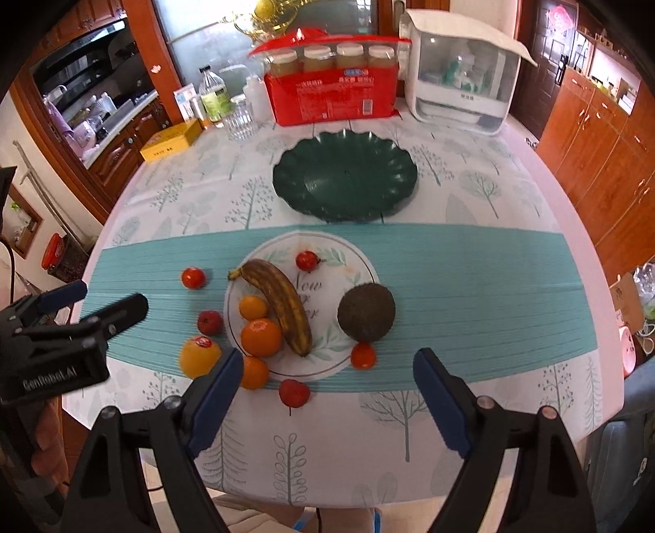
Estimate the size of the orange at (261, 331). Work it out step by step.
Physical span ≈ 4.2 cm
Endpoints: (261, 318), (261, 356)
Span in the image = 356 - 318 = 38 px
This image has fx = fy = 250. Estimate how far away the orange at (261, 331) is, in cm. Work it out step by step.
Depth = focal length · physical span / span in the image = 250 · 4.2 / 38 = 27.6 cm
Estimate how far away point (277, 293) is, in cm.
28.0
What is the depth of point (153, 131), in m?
1.250
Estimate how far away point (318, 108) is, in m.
0.462
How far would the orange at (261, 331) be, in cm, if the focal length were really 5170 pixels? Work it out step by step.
Depth = focal length · physical span / span in the image = 5170 · 4.2 / 38 = 571.4 cm
